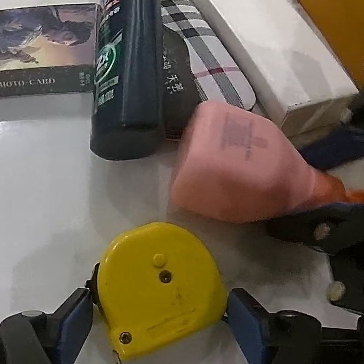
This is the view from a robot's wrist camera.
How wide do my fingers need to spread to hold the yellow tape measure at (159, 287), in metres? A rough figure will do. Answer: My estimate is 0.05 m.
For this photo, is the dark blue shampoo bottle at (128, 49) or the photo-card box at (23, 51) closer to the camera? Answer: Going with the dark blue shampoo bottle.
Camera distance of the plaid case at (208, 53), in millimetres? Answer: 200 mm.
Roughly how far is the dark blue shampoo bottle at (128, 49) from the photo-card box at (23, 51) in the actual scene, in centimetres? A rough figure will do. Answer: 7 cm or so.
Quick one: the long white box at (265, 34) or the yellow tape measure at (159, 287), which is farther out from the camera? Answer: The long white box is deeper.
